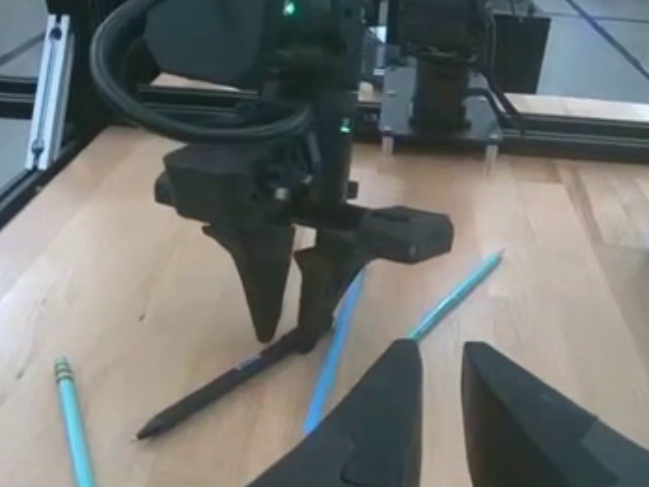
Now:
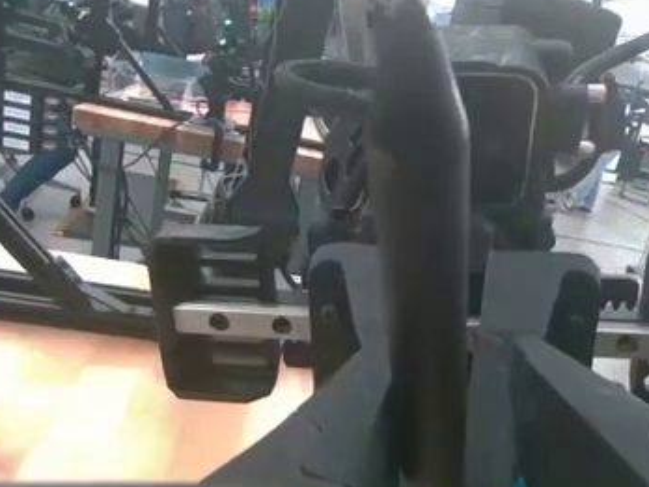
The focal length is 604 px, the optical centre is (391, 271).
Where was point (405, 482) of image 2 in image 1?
moved
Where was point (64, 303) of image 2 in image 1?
hidden
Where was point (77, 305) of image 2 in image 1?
hidden
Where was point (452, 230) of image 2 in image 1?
moved
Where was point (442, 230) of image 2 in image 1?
moved
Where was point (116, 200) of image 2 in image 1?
hidden
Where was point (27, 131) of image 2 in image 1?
out of view
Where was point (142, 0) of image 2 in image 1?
out of view
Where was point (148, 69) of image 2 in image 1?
out of view
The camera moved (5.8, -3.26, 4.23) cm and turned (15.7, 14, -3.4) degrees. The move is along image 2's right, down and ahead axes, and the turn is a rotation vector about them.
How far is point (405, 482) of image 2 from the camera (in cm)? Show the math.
In image 1: it moved, so can't triangulate
Depth by eye ≈ 9.8 cm
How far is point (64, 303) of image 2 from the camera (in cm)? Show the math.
In image 1: hidden, so can't triangulate
Depth by eye ≈ 56.3 cm
